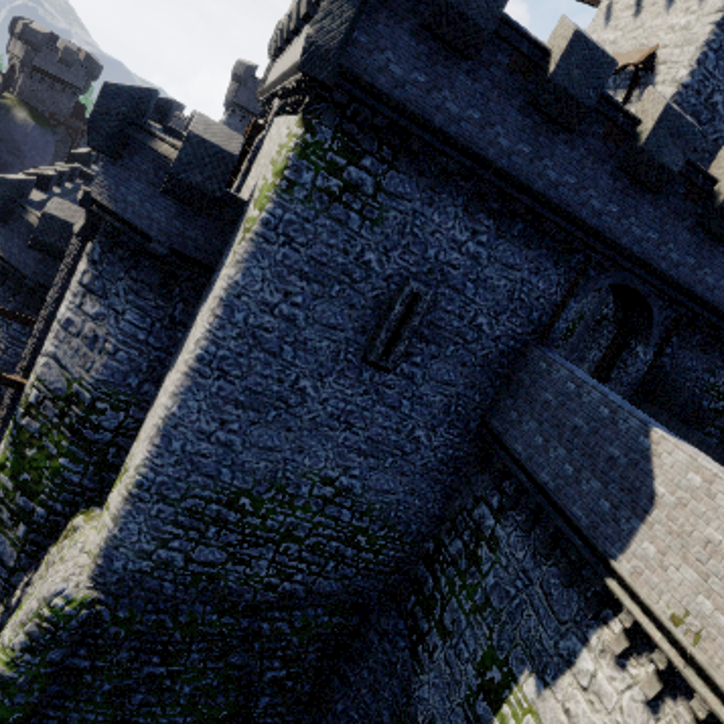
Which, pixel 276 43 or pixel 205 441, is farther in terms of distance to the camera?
pixel 276 43

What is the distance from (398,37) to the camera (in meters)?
14.0

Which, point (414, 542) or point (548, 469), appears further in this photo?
point (414, 542)

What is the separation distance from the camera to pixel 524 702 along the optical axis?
1304 cm

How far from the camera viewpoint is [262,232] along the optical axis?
609 inches

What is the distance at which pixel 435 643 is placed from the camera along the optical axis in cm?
1669

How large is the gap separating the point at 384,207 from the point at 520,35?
4.95 meters

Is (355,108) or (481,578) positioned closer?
(355,108)

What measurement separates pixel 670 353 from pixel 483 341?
20.2 ft

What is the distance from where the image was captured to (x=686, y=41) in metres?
21.4

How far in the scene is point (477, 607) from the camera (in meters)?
15.7

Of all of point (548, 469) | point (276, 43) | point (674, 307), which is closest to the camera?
point (548, 469)

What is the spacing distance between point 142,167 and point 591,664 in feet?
55.5

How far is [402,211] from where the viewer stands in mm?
15779

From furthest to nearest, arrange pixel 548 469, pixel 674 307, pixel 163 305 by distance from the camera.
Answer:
pixel 163 305 > pixel 674 307 > pixel 548 469

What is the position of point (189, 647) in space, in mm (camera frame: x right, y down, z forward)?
(-4560, 7746, 18158)

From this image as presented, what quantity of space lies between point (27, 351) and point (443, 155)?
16.0 meters

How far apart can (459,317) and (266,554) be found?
8.36 meters

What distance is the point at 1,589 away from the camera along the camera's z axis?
22.0m

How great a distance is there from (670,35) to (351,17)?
1510 centimetres

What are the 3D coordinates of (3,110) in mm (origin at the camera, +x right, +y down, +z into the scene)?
(-33281, -23652, 66123)

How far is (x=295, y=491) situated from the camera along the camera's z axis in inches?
698

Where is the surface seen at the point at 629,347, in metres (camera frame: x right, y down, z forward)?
(8.20, -0.44, 18.97)
